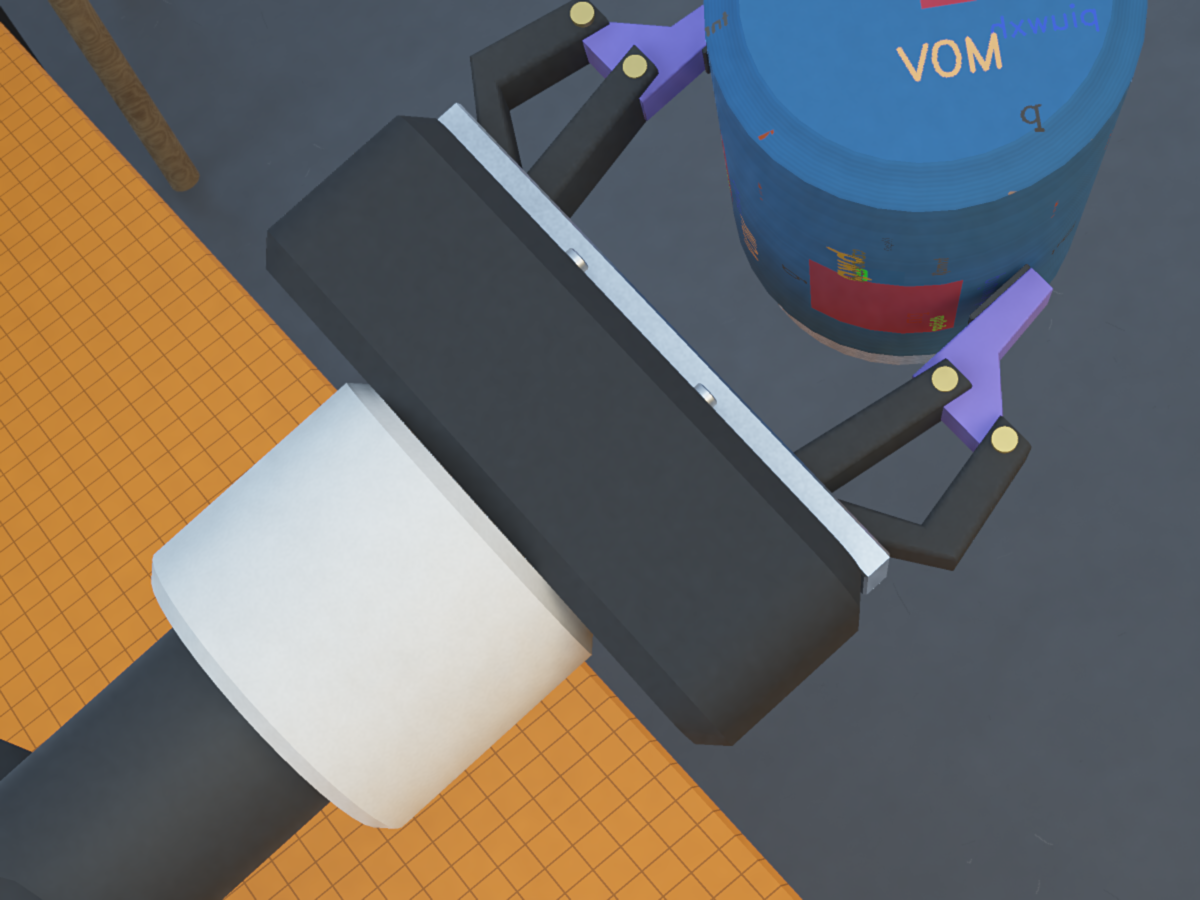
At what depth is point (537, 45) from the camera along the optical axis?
14.81 inches

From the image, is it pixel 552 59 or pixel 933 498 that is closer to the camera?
pixel 552 59

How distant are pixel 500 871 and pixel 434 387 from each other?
9.76 inches

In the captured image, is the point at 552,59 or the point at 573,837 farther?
the point at 573,837

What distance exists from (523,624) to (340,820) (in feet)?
0.86

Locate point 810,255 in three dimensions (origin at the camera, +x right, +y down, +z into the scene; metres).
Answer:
(0.038, -0.035, 0.355)

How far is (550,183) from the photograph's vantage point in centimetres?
36.9

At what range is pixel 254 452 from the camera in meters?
0.67

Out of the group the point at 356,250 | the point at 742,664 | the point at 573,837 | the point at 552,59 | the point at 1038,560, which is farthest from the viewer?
the point at 1038,560

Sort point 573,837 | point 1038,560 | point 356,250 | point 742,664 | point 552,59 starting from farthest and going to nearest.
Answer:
point 1038,560
point 573,837
point 552,59
point 356,250
point 742,664

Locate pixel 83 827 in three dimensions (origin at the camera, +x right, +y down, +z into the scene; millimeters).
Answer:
(-89, 65, 341)

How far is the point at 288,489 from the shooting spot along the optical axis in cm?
34.2

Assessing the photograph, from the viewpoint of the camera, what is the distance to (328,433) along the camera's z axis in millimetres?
346

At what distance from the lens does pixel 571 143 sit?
370 millimetres

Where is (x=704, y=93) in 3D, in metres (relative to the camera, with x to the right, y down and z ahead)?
(0.089, -0.303, 1.684)

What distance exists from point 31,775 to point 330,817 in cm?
23.8

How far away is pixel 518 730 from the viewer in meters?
0.58

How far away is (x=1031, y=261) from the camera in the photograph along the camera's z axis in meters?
0.36

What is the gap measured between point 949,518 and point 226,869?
0.14 m

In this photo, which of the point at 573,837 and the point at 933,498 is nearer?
the point at 573,837

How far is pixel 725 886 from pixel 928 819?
75.3 centimetres

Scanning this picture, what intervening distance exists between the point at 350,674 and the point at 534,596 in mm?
34

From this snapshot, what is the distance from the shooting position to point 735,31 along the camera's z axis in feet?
1.04
